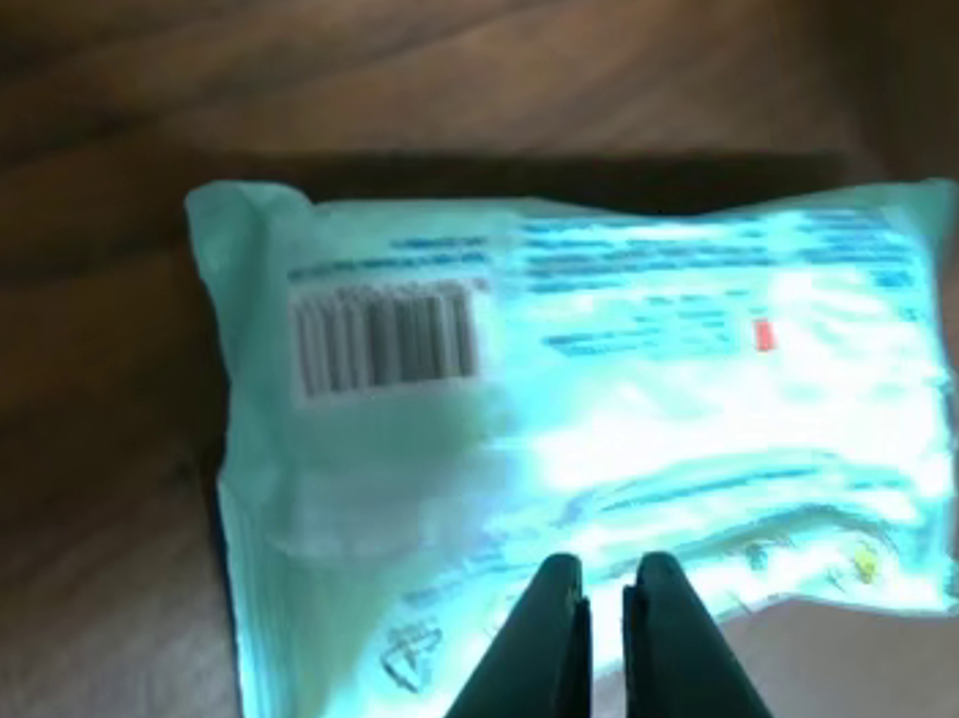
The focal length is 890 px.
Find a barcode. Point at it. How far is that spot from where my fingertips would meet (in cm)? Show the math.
Where the fingertips would meet: pixel (591, 605), depth ≈ 9.5 cm
Barcode: pixel (389, 334), depth ≈ 11.5 cm
Ahead = object depth − fingertip depth = 11.5 − 9.5 = 2.0 cm
Right of the fingertips ≈ -2.6 cm
Down from the fingertips ≈ -2.8 cm
Distance = √(ahead² + right² + down²) = √(2.0² + (-2.6)² + (-2.8)²) = 4.3 cm
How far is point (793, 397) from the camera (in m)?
0.135
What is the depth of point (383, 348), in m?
0.114
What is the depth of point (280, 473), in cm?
11.1
